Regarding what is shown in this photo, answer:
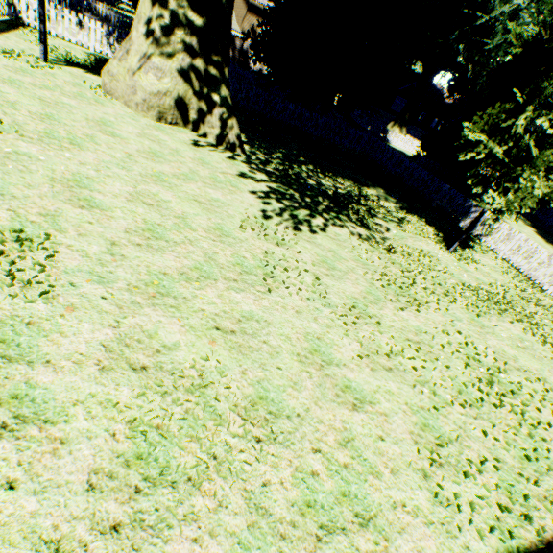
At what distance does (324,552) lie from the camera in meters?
2.87

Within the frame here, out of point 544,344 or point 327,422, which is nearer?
point 327,422

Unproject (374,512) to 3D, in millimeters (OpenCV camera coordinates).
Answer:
(1073, 2580, 3353)

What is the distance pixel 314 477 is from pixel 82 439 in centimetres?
242

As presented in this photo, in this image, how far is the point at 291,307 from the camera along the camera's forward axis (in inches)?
220

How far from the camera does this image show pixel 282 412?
3852mm

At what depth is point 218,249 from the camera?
6126mm

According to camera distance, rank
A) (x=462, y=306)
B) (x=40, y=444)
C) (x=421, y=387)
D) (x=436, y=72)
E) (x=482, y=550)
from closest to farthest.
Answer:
(x=40, y=444)
(x=482, y=550)
(x=421, y=387)
(x=462, y=306)
(x=436, y=72)

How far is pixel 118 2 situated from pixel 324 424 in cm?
7229

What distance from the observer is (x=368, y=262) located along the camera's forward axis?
28.6 ft

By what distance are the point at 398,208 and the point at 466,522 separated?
14.1 m

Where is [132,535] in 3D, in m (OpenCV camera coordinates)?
(-1.18, 2.11, 2.42)

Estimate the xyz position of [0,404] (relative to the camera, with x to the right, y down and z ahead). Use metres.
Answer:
(-2.55, 1.19, 2.73)

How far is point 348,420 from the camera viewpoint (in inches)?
163

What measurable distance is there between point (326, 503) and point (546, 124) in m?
10.9

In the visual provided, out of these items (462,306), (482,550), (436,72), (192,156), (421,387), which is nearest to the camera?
(482,550)

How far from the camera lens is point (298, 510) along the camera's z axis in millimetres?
3059

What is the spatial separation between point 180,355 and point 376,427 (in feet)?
9.40

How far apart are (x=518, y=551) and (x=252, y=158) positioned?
1197cm

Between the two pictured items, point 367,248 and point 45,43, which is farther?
point 45,43

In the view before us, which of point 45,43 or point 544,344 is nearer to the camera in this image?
point 544,344

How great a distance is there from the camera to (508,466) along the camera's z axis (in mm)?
4698

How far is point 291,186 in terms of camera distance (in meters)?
11.3
